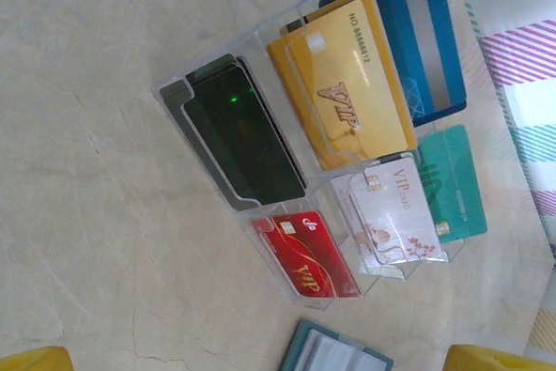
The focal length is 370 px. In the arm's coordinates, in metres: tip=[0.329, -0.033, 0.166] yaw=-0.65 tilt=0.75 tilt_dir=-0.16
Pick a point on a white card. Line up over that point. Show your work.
White card: at (395, 212)
Spot straight below the gripper: (88, 263)
Error right in the image ≈ 0.174 m
Error up in the image ≈ 0.024 m
Image right, in the arm's axes = (cos(yaw), sin(yaw)) = (cos(-0.65), sin(-0.65)) = (0.796, -0.605)
Image up, in the arm's axes = (-sin(yaw), cos(yaw)) = (0.605, 0.796)
Move = error right × image right + error up × image up = 0.174 × (0.796, -0.605) + 0.024 × (0.605, 0.796) = (0.153, -0.086) m
Target = tip + move = (0.329, -0.033) + (0.153, -0.086) = (0.482, -0.119) m
Distance to move = √(0.153² + (-0.086)²) = 0.176 m
Lined up already (within 0.02 m)? 0.176 ≥ 0.02, so no
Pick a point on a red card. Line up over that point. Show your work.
Red card: at (311, 253)
Spot straight below the gripper: (88, 263)
Error right in the image ≈ 0.140 m
Error up in the image ≈ -0.007 m, after correcting for the viewing angle (in raw pixels, the point is above the landing spot)
Image right, in the arm's axes = (cos(yaw), sin(yaw)) = (cos(-0.65), sin(-0.65)) = (0.796, -0.605)
Image up, in the arm's axes = (-sin(yaw), cos(yaw)) = (0.605, 0.796)
Move = error right × image right + error up × image up = 0.140 × (0.796, -0.605) + (-0.007) × (0.605, 0.796) = (0.107, -0.090) m
Target = tip + move = (0.329, -0.033) + (0.107, -0.090) = (0.436, -0.123) m
Distance to move = √(0.107² + (-0.090)²) = 0.140 m
Lined up already (within 0.02 m)? 0.140 ≥ 0.02, so no
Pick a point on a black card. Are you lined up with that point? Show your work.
Black card: at (245, 131)
Spot straight below the gripper: (88, 263)
Error right in the image ≈ 0.076 m
Error up in the image ≈ 0.073 m
Image right, in the arm's axes = (cos(yaw), sin(yaw)) = (cos(-0.65), sin(-0.65)) = (0.796, -0.605)
Image up, in the arm's axes = (-sin(yaw), cos(yaw)) = (0.605, 0.796)
Move = error right × image right + error up × image up = 0.076 × (0.796, -0.605) + 0.073 × (0.605, 0.796) = (0.105, 0.012) m
Target = tip + move = (0.329, -0.033) + (0.105, 0.012) = (0.434, -0.021) m
Distance to move = √(0.105² + 0.012²) = 0.106 m
Lined up (within 0.02 m)? 0.106 ≥ 0.02, so no
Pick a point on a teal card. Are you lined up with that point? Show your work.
Teal card: at (452, 183)
Spot straight below the gripper: (88, 263)
Error right in the image ≈ 0.199 m
Error up in the image ≈ 0.042 m
Image right, in the arm's axes = (cos(yaw), sin(yaw)) = (cos(-0.65), sin(-0.65)) = (0.796, -0.605)
Image up, in the arm's axes = (-sin(yaw), cos(yaw)) = (0.605, 0.796)
Move = error right × image right + error up × image up = 0.199 × (0.796, -0.605) + 0.042 × (0.605, 0.796) = (0.184, -0.087) m
Target = tip + move = (0.329, -0.033) + (0.184, -0.087) = (0.513, -0.120) m
Distance to move = √(0.184² + (-0.087)²) = 0.204 m
Lined up (within 0.02 m)? 0.204 ≥ 0.02, so no
